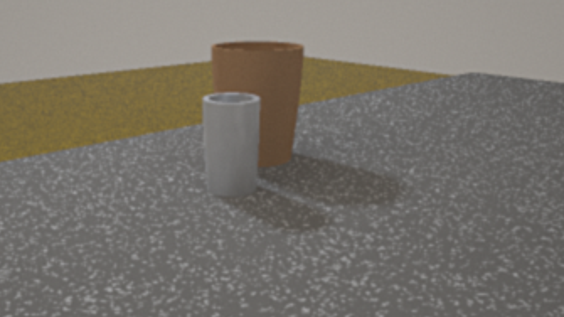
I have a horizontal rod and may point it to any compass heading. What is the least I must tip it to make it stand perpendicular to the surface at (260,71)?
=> Approximately 3°
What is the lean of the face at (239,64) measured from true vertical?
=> Approximately 2°
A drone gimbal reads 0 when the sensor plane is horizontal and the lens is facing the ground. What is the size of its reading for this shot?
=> Approximately 73°
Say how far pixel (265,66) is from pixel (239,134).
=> Approximately 8 cm
